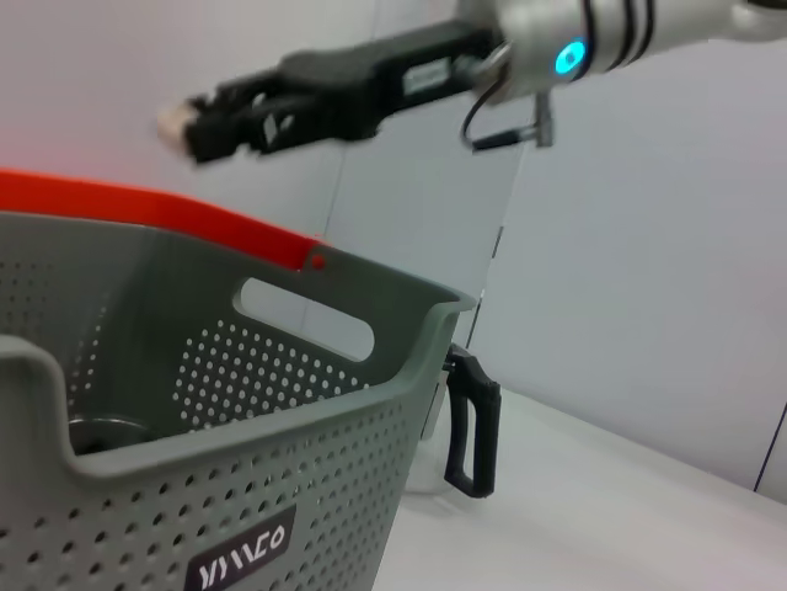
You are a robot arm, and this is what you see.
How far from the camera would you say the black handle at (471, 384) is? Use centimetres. Around 58.3 cm.
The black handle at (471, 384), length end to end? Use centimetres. 11.1 cm, roughly.
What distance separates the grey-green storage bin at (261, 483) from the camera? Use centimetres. The camera is 27.2 cm from the grey-green storage bin at (261, 483).
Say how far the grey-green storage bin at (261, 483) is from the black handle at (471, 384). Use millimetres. It comes to 331 mm.
